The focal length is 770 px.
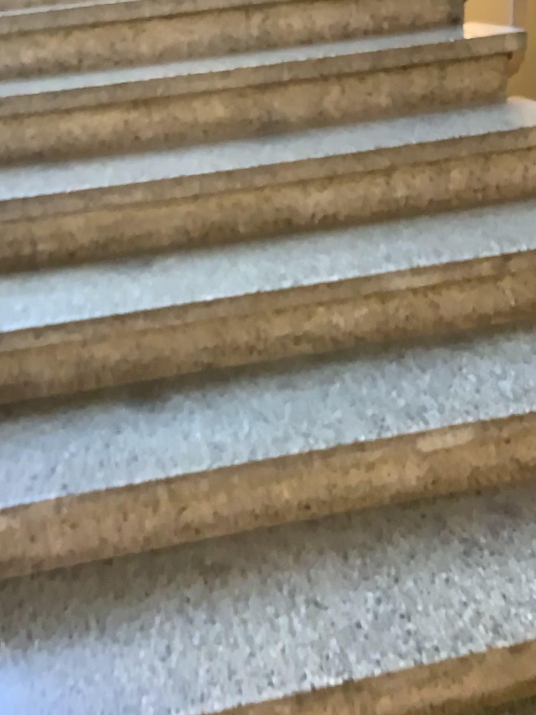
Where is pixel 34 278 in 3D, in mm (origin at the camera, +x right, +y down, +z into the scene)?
(-501, -170, 1648)

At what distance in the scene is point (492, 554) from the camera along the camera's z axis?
124 cm

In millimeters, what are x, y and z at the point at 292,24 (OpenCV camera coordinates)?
(69, -929, 2123)

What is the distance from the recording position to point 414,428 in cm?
129

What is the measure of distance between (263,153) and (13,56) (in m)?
0.81

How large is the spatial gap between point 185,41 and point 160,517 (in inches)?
53.8

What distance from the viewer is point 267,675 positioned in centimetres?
107

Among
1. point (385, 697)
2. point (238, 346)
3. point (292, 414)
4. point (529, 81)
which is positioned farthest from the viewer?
point (529, 81)

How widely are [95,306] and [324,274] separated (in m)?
0.44

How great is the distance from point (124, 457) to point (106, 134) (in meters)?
0.94

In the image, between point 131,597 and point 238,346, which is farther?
point 238,346

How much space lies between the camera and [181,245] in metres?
1.73

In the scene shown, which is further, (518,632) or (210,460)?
(210,460)

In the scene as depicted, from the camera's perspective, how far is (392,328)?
1562 mm

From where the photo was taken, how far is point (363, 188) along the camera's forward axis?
172cm

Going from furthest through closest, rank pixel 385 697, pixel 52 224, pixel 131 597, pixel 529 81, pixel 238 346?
pixel 529 81 > pixel 52 224 > pixel 238 346 > pixel 131 597 > pixel 385 697

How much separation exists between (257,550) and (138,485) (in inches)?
9.0

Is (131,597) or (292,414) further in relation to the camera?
(292,414)

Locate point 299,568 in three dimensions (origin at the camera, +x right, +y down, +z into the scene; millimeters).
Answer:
(51, 338, 1258)

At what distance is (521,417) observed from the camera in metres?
1.32

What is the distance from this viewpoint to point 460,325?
5.18ft

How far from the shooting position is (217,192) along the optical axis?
1667 millimetres

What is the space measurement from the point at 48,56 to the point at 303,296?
3.62ft
